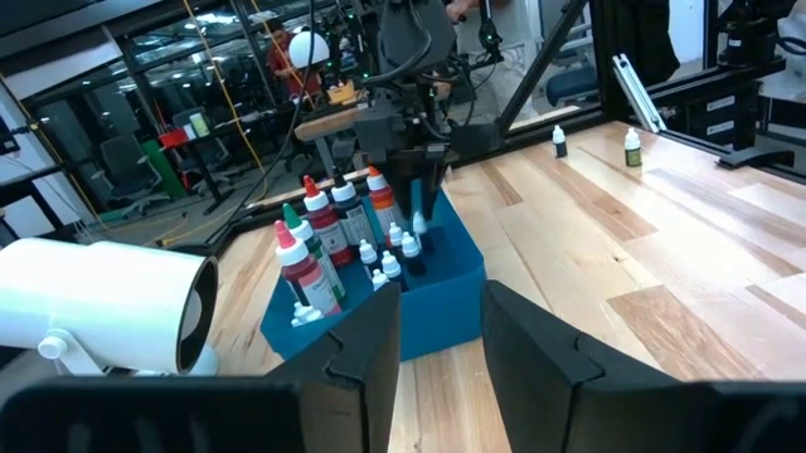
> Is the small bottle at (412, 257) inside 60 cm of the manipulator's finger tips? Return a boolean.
True
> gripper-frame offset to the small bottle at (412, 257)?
Left: 0.5 cm, then down: 12.4 cm, then forward: 31.1 cm
